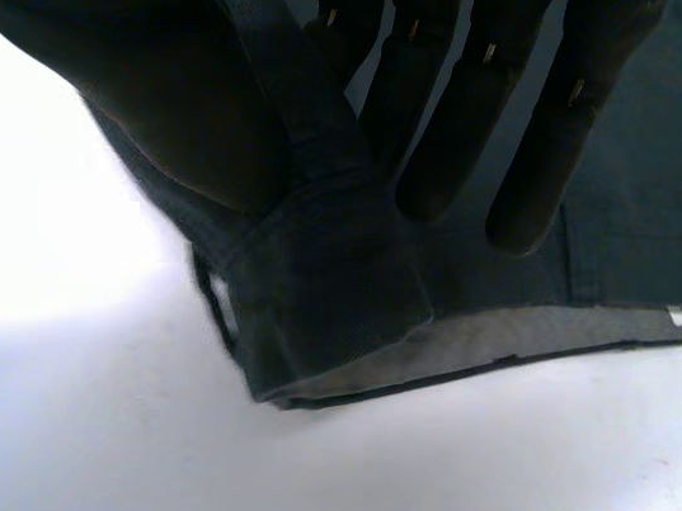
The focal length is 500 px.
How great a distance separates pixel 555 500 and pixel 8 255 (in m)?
0.257

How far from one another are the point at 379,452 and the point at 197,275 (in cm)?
10.8

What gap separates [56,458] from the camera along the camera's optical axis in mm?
205

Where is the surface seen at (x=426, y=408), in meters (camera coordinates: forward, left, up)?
(0.216, -0.037, -0.066)

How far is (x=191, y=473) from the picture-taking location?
0.678 feet

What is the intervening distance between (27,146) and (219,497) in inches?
6.96

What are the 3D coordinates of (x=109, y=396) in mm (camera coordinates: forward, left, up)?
(211, 95, -58)

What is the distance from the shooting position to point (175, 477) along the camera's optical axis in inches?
8.11

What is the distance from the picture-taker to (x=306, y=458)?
210 millimetres

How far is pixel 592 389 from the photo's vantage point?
22.4 cm

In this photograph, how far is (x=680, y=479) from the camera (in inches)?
8.56

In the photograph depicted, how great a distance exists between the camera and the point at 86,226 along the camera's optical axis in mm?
224

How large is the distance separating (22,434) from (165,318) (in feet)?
0.230

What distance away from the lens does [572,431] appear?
218 millimetres
